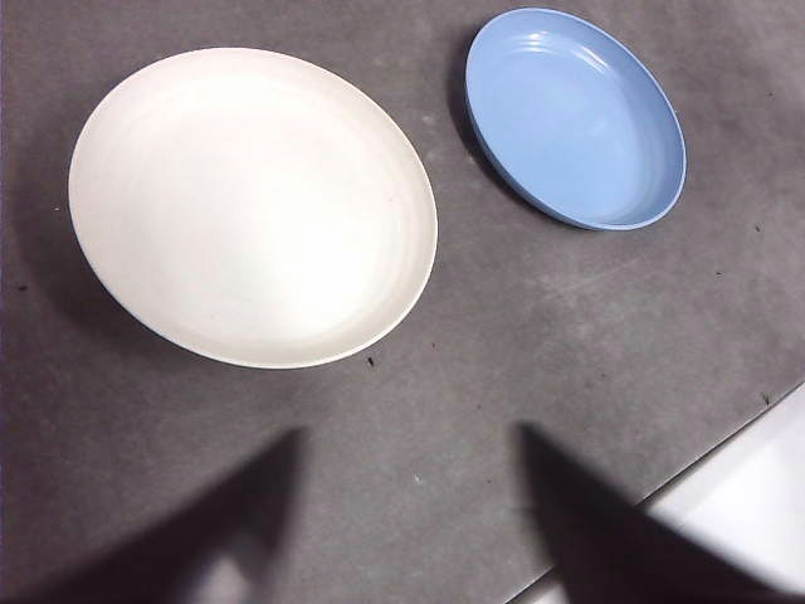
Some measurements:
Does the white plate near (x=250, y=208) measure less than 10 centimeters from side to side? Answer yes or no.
No

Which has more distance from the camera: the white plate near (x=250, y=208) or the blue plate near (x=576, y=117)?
The blue plate sits farther back.

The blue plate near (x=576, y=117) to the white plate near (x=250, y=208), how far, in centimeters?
28.7 centimeters or so.

